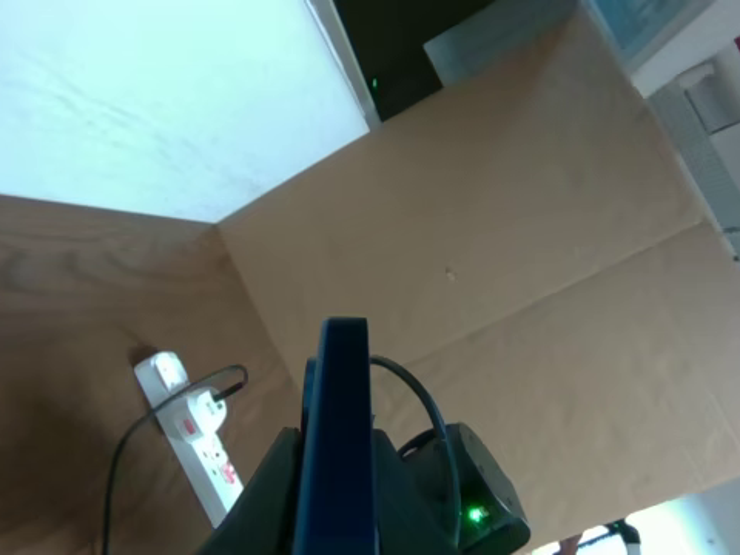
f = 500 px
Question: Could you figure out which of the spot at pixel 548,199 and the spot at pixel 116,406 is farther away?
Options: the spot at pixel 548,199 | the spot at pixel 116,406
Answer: the spot at pixel 548,199

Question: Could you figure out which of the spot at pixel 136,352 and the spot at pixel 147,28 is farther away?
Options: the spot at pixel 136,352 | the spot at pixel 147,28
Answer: the spot at pixel 136,352

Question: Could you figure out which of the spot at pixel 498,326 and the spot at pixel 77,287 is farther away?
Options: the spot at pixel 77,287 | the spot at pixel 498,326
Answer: the spot at pixel 498,326

